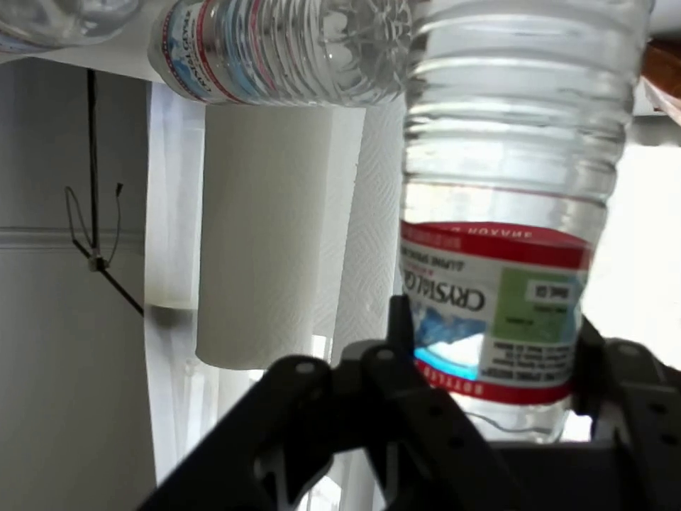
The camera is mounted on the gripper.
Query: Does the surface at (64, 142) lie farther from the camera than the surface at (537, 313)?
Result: yes
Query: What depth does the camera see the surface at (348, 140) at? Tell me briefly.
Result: It's roughly 538 mm from the lens.
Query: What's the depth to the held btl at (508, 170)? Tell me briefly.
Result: Depth: 119 mm.
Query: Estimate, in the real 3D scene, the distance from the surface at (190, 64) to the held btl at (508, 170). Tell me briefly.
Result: Somewhere around 226 mm.
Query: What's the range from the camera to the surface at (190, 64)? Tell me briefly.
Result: 291 mm or so.
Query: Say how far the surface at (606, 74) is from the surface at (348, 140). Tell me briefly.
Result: About 433 mm apart.
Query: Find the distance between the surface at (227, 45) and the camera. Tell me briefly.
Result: 263 mm.
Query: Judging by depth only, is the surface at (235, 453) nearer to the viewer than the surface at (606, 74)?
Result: yes
